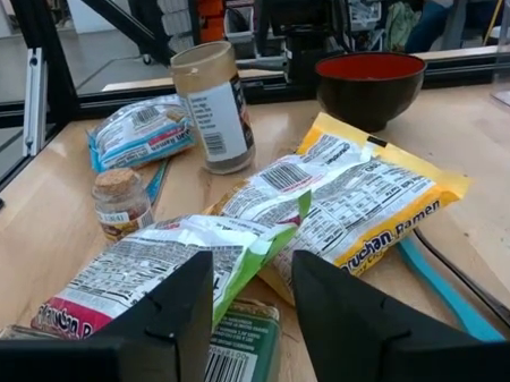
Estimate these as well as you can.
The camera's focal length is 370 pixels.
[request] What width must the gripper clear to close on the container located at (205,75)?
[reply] 5.1 cm
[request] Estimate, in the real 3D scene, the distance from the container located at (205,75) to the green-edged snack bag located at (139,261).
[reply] 18.5 cm
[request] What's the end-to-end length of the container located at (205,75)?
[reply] 11.9 cm
